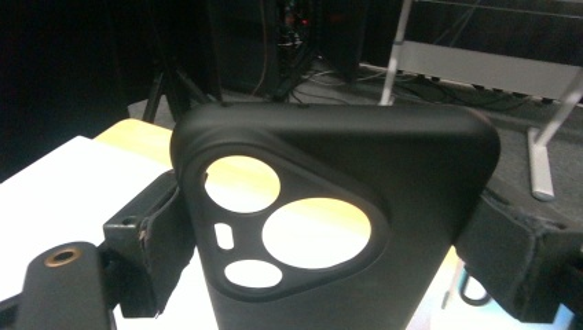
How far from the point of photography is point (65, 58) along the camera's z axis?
1.09m

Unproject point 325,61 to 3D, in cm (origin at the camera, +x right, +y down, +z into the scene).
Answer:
(24.9, -75.2, 217.9)

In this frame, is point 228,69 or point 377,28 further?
point 377,28

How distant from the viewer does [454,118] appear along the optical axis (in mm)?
68

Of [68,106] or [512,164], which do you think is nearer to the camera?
[68,106]

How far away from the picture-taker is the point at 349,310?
0.322 feet

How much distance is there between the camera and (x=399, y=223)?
0.08 metres

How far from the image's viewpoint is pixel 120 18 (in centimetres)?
124.3

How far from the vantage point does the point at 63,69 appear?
43.15 inches

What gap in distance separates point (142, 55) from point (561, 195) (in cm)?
196.4

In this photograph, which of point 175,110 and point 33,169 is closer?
point 33,169

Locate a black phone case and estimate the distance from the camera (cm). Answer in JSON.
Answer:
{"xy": [330, 227], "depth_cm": 37.8}

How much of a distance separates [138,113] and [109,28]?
42.7cm

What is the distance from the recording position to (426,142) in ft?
0.22

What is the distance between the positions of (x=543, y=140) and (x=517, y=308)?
176.3 centimetres

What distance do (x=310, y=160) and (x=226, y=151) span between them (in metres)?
0.02

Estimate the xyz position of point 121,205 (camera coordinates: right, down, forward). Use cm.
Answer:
(-23.0, 5.6, 40.3)

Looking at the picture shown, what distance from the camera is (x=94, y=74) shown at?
121.0 cm
